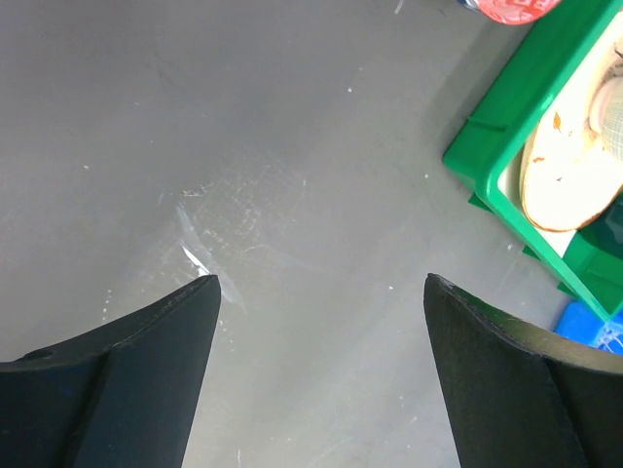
Operator: Is the green plastic tray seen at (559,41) located on the left relative to the gripper in this image? Write 1 for yes and 0 for no.
Robot: 0
Operator: Along the gripper's pointing direction, how far is the fingertip plane from the green plastic tray (centimetres)?
Robot: 19.6 cm.
